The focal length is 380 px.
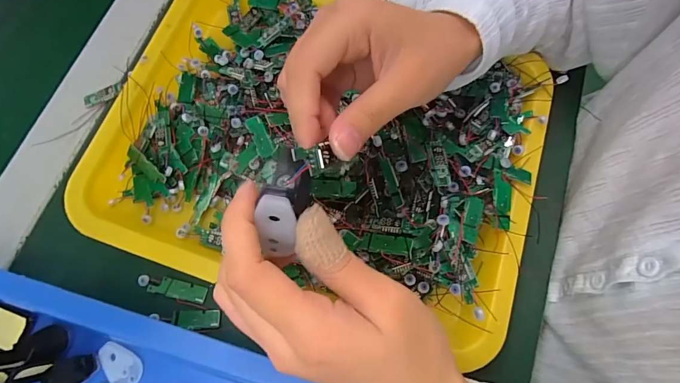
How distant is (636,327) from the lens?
0.753ft

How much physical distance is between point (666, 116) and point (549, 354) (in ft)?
0.66

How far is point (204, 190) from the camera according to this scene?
301 mm

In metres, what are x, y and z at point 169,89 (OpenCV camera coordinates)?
(-0.147, -0.087, 0.315)

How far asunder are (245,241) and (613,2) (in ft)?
0.91

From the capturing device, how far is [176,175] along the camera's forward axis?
298mm

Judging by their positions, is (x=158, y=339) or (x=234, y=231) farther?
(x=158, y=339)

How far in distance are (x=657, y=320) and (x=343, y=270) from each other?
18.7cm

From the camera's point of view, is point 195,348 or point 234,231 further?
point 195,348

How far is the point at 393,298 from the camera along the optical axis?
0.508ft

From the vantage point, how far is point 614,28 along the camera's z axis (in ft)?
0.85

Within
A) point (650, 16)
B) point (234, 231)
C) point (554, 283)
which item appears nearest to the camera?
point (234, 231)

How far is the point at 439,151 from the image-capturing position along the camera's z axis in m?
0.27

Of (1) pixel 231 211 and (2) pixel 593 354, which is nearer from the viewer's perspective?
(1) pixel 231 211

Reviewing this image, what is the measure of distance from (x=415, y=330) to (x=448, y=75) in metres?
0.12

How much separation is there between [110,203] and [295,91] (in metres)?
0.22

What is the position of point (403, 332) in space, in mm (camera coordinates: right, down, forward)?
(24, 55, 150)

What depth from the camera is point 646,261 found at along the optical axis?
222 mm

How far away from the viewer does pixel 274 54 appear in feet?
1.04

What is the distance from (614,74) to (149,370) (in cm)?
40.4

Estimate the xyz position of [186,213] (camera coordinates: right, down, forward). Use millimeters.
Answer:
(-124, 17, 299)

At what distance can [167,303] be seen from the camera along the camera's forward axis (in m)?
0.28

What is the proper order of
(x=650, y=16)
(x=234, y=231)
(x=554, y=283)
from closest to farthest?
(x=234, y=231), (x=650, y=16), (x=554, y=283)
